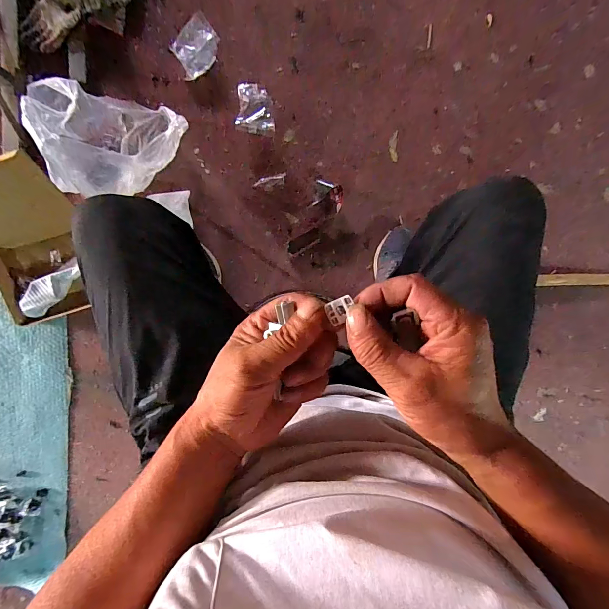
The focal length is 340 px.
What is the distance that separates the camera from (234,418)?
246 mm

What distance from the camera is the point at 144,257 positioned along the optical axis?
15.44 inches

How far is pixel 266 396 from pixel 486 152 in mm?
943

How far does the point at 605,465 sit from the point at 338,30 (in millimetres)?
1379

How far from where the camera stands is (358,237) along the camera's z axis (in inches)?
35.75

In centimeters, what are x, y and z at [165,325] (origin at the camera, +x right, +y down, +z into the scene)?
(-15.5, 2.5, 37.4)

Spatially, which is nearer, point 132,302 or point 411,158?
point 132,302

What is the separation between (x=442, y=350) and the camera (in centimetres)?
22.3

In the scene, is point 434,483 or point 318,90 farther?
point 318,90

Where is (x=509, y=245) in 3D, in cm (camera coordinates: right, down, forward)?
(23.6, -6.7, 41.6)

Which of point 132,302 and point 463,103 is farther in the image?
point 463,103

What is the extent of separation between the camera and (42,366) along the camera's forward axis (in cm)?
89.2

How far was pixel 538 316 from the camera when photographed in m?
0.986

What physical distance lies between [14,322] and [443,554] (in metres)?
1.068

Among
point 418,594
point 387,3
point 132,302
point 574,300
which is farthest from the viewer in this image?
point 574,300

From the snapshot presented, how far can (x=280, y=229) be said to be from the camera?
899mm

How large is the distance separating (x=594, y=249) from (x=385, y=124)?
2.099 feet

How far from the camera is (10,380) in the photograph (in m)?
0.900

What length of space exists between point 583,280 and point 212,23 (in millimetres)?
1119

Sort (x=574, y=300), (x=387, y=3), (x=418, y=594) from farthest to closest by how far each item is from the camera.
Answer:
(x=574, y=300) > (x=387, y=3) > (x=418, y=594)

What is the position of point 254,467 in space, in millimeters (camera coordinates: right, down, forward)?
(-43, 139, 281)

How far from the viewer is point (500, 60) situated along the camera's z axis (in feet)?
2.949

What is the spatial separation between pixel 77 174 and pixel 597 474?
155.2 centimetres
